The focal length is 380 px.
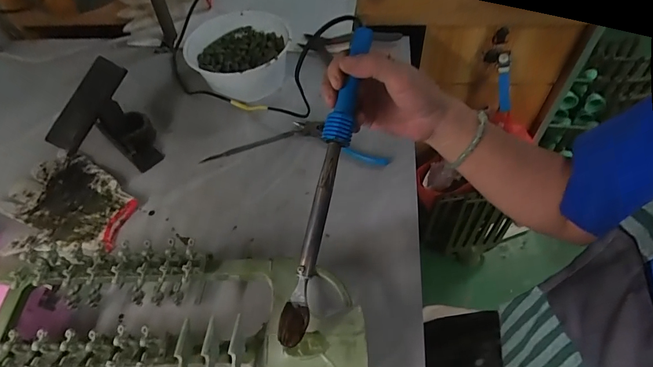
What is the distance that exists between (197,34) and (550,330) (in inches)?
37.05

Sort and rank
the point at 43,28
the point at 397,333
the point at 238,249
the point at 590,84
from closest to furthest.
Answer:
the point at 397,333 < the point at 238,249 < the point at 43,28 < the point at 590,84

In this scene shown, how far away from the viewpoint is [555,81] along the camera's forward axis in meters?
0.82

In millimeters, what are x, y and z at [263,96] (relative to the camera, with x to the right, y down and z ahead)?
(-104, -144, 628)

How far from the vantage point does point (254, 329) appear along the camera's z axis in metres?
0.41

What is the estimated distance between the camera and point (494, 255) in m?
1.23

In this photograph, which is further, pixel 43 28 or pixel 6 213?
pixel 43 28

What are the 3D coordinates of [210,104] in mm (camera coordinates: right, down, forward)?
(-186, -127, 611)

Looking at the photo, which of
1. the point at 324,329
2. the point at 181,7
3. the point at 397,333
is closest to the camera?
the point at 324,329

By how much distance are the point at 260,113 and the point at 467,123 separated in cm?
32.7

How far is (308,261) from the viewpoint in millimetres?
321

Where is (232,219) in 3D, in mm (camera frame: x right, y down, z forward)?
(-123, 47, 496)

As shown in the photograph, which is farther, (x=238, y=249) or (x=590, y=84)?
(x=590, y=84)

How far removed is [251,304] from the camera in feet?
1.36

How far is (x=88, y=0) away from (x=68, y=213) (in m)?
0.53

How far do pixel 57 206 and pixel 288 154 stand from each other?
32.7cm

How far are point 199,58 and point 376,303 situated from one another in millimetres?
509

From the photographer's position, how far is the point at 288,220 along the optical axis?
49.7 cm

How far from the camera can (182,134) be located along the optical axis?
628mm

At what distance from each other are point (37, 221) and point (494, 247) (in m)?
1.18

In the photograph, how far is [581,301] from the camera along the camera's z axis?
0.865 ft

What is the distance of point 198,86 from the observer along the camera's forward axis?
25.72 inches

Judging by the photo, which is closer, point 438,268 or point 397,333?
point 397,333
